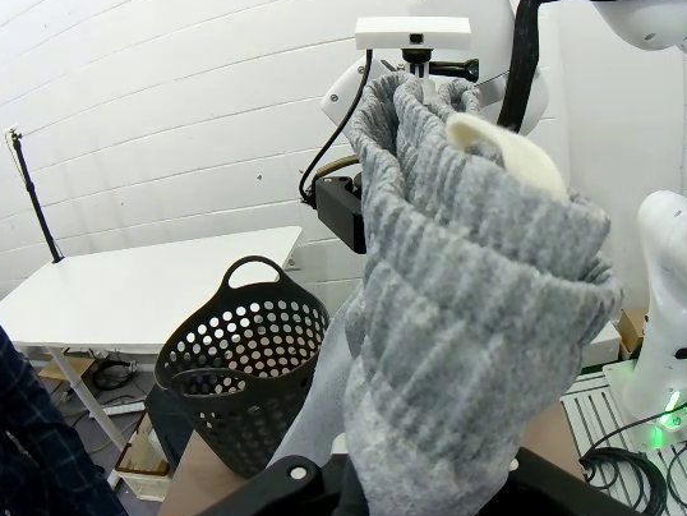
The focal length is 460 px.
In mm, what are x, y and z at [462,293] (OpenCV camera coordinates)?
(19, 6, 72)

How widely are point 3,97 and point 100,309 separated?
53.43 inches

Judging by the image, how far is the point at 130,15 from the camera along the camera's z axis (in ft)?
4.864

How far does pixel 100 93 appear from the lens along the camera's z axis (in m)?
1.625

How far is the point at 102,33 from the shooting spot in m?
1.517

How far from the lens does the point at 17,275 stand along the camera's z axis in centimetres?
207.0

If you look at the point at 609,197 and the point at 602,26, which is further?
the point at 609,197

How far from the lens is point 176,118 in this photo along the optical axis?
5.382 ft

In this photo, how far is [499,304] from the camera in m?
0.069

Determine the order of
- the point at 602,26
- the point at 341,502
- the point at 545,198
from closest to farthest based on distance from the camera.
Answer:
the point at 545,198
the point at 341,502
the point at 602,26

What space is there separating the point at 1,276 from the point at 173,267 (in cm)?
160.9

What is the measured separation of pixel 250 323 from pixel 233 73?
1.173 metres

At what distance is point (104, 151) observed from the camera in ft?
5.668

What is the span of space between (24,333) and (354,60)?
1.389m

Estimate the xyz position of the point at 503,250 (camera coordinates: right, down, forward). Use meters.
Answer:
(0.026, -0.001, 0.072)

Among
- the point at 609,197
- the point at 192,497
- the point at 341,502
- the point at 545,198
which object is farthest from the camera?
the point at 609,197

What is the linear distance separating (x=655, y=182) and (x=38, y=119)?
262.1 cm

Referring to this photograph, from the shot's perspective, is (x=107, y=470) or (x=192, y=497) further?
(x=107, y=470)

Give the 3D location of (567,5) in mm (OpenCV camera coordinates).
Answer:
(765, -866, 1288)

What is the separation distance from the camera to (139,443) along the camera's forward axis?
152.4 centimetres

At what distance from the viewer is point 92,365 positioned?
7.329 feet

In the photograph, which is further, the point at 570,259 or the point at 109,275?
the point at 109,275

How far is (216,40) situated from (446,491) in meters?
1.728
